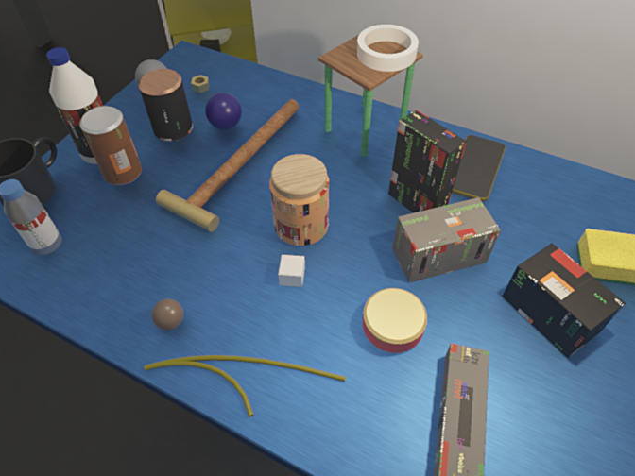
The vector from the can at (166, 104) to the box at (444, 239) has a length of 20.5 in.
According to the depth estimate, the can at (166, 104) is 35.7 in from the camera.
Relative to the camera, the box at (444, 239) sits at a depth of 28.8 in.
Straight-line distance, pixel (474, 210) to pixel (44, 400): 51.8 in.
